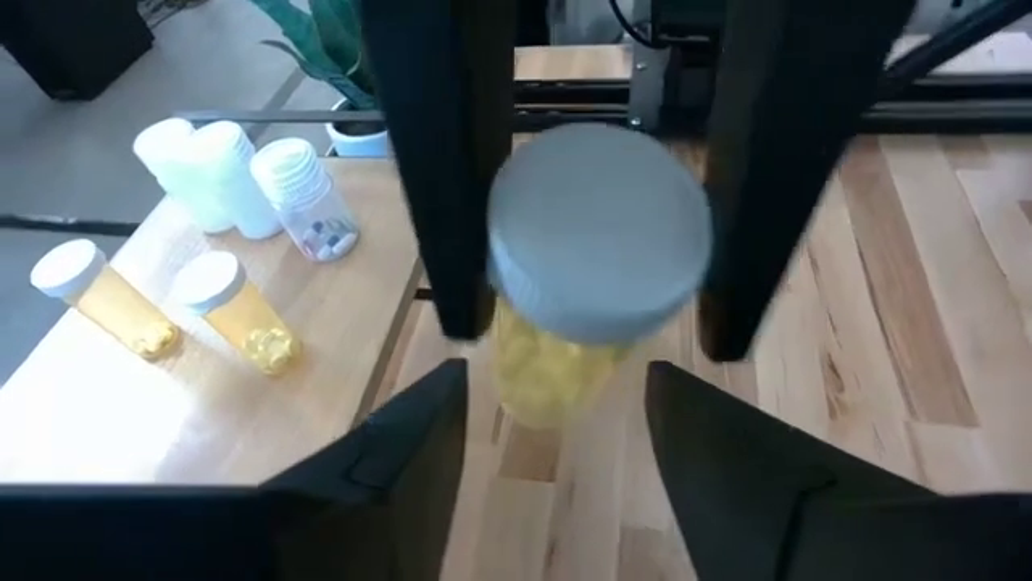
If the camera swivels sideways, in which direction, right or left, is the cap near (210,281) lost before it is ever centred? Right
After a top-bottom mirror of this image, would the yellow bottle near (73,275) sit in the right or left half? Left
